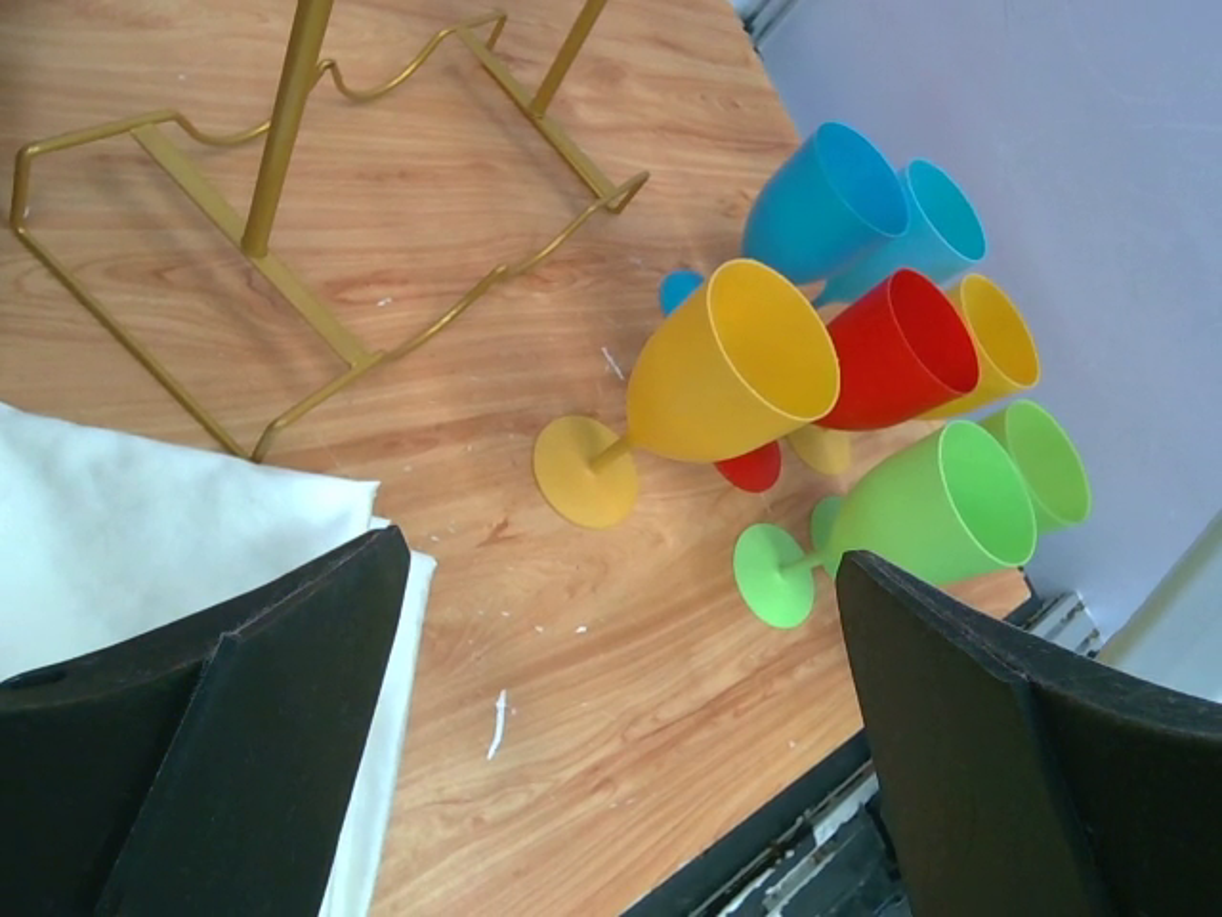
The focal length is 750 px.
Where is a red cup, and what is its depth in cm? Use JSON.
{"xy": [905, 348], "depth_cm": 40.4}
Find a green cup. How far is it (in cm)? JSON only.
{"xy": [1045, 457], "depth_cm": 47.6}
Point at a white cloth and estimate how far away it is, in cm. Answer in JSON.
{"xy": [128, 533], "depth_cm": 30.2}
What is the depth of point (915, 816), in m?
0.11
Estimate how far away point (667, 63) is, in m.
0.70
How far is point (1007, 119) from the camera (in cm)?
70.7
